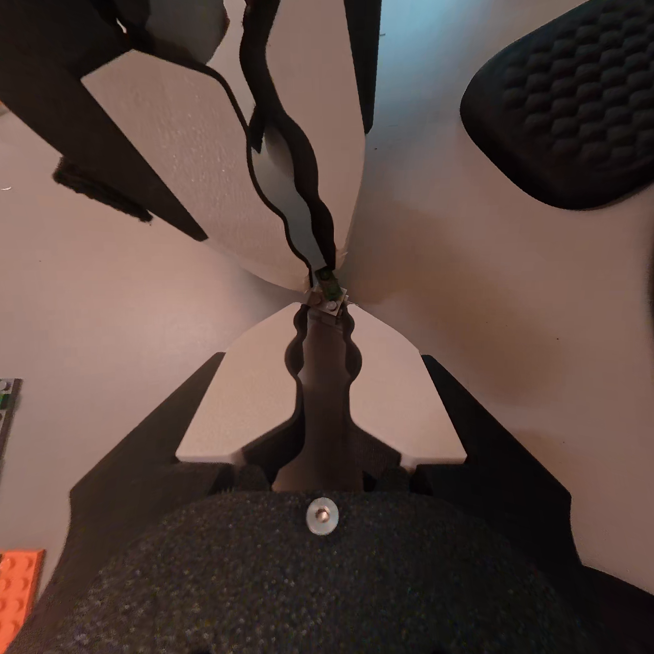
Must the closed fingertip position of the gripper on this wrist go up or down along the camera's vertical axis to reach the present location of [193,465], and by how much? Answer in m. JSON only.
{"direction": "down", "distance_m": 0.040}

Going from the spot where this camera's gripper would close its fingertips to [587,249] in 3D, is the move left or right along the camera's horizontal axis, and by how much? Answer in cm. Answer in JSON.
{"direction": "right", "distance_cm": 16.1}

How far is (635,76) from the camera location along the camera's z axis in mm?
175

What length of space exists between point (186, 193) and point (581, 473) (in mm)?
211

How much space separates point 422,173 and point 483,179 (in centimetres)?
4.0

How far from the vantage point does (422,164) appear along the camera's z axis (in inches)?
7.23

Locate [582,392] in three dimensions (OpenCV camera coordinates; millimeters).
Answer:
(138, 35, 148)

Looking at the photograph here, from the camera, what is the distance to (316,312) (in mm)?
146

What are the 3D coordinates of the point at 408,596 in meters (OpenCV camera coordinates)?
(0.012, 0.040, 0.040)

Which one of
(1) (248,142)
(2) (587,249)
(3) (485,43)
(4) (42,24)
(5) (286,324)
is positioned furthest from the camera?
(3) (485,43)

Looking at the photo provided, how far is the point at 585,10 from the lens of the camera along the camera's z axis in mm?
189

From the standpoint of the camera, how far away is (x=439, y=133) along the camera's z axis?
18.9cm

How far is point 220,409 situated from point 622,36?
0.33 metres

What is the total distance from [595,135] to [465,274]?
0.11 meters

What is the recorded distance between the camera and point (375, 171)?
7.18 inches

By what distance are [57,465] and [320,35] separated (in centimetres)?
21.2

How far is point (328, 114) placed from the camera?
84 millimetres

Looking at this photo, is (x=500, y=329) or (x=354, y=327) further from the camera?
(x=500, y=329)

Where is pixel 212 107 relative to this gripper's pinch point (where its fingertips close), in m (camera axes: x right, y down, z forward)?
(-0.027, -0.045, -0.075)

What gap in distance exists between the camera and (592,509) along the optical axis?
0.14 meters

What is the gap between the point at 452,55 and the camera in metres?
0.21

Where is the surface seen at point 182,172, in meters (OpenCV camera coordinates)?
(-0.038, -0.041, 0.073)

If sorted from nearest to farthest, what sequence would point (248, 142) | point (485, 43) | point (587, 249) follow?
point (248, 142)
point (587, 249)
point (485, 43)

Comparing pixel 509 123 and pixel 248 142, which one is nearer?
pixel 248 142

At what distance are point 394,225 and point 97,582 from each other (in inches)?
7.24

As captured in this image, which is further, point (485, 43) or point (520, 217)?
point (485, 43)

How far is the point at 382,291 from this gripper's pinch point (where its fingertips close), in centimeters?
4.1
